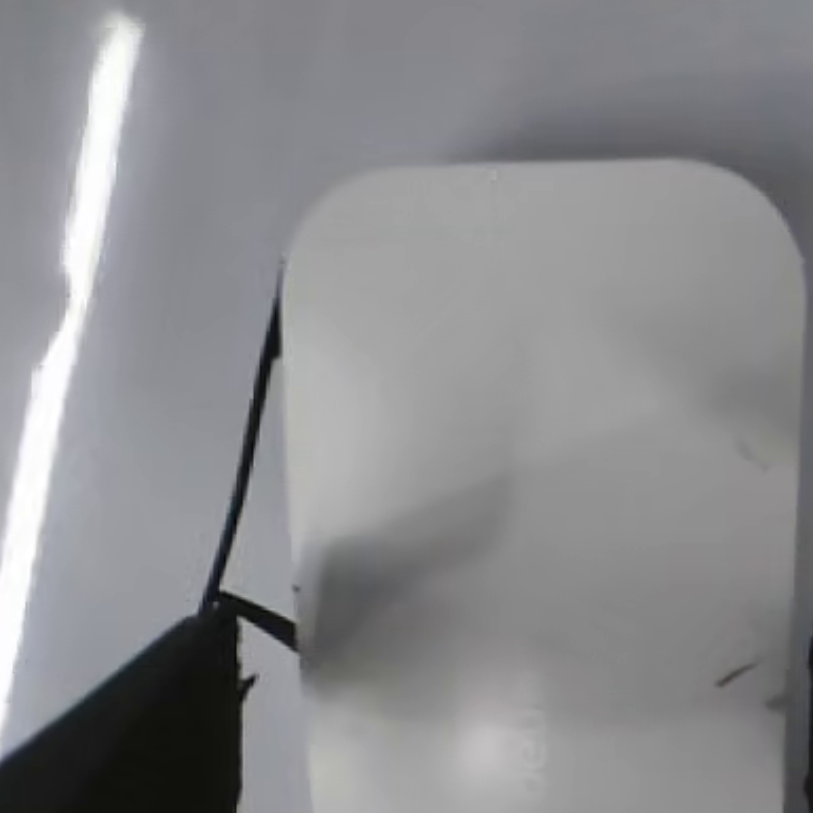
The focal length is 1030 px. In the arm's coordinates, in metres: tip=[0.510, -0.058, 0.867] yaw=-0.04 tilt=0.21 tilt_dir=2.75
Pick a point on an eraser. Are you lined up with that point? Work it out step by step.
Eraser: pixel (535, 566)
Spot straight below the gripper: (522, 667)
Error right in the picture: about 0.001 m
Error up in the picture: about 0.013 m
Picture right, in the arm's axes = (cos(yaw), sin(yaw)) = (cos(-0.04), sin(-0.04)) = (0.999, -0.040)
Picture up, in the arm's axes = (-sin(yaw), cos(yaw)) = (0.040, 0.999)
Move = error right * picture right + error up * picture up = 0.001 * (0.999, -0.040) + 0.013 * (0.040, 0.999) = (0.002, 0.013) m
Goal = tip + move = (0.510, -0.058) + (0.002, 0.013) = (0.512, -0.045) m
Distance to move = sqrt(0.002^2 + 0.013^2) = 0.013 m
Lined up (within 0.02 m)? 0.013 < 0.02, so yes
